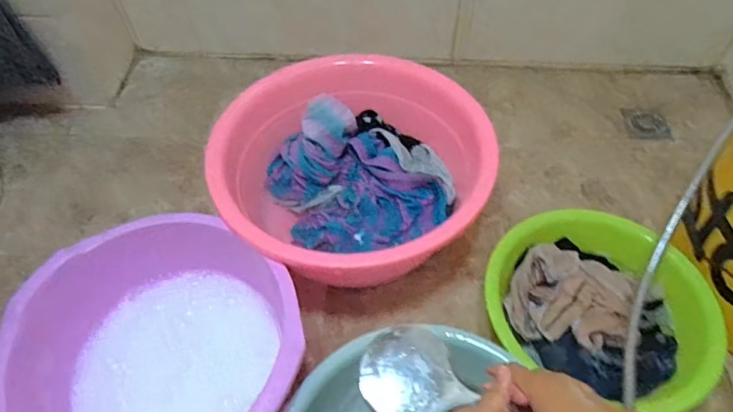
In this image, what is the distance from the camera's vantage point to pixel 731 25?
1.044 metres

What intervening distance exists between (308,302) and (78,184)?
1.734 ft

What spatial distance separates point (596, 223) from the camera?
83.3 centimetres

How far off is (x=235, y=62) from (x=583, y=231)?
2.855 feet

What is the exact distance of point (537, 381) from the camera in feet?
1.593

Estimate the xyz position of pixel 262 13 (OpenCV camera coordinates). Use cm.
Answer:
(-23.9, -44.5, 114.9)

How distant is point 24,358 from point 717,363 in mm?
942

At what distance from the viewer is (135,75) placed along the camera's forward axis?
1.142 metres

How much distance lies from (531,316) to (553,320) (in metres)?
0.036

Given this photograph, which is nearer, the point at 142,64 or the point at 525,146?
the point at 525,146

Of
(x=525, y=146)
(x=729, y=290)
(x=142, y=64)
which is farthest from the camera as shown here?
(x=142, y=64)

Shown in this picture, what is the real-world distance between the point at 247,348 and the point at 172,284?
17.3 centimetres

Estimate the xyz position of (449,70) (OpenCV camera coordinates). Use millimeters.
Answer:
(185, -302, 1111)

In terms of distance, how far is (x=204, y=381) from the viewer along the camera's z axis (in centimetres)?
75.0

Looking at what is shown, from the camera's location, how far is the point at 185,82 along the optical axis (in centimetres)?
117.1

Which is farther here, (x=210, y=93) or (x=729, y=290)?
(x=210, y=93)

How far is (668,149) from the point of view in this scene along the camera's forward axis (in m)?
1.038

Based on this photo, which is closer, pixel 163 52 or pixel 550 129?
pixel 550 129

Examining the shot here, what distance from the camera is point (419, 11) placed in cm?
111.4

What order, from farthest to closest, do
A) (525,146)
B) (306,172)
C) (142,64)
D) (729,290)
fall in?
(142,64)
(525,146)
(306,172)
(729,290)

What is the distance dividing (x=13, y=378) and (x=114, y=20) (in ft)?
2.634

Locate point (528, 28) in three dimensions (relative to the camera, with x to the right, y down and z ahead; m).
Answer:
(0.363, -0.398, 1.119)

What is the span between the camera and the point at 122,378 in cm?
73.6
